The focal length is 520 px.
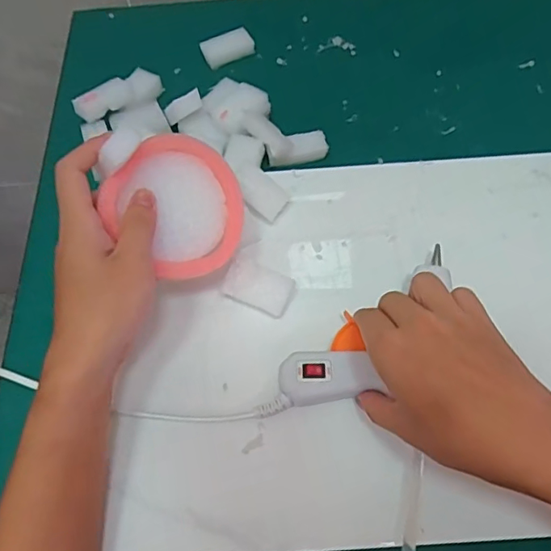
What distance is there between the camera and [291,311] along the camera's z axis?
39.4 cm

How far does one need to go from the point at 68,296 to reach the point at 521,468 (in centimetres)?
25.4

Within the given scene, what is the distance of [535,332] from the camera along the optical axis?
15.06 inches

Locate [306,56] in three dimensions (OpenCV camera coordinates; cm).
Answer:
(3.3, -23.4, 55.6)

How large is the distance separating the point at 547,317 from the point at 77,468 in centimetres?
33.6

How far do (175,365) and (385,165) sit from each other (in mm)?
254

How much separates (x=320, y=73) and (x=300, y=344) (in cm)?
30.7

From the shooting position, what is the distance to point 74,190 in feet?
1.05

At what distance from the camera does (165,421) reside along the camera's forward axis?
0.35 m

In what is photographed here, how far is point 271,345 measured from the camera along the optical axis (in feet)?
1.25

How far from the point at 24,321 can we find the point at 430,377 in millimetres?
313

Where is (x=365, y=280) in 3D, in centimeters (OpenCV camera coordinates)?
(7.1, 0.4, 40.9)

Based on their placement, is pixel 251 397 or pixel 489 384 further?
pixel 251 397

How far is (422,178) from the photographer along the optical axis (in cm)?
45.2

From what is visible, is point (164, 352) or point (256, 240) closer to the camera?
point (164, 352)

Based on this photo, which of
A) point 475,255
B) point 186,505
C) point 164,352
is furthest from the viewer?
point 475,255

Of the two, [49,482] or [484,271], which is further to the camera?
[484,271]

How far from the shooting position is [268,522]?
0.33 meters

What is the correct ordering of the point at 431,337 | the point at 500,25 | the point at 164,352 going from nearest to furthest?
the point at 431,337 < the point at 164,352 < the point at 500,25

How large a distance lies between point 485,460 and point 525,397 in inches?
1.40

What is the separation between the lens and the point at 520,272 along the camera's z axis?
40.5cm

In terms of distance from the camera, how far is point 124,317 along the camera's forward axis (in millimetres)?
305

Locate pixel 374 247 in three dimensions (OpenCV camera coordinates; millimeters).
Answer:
(80, -23, 422)
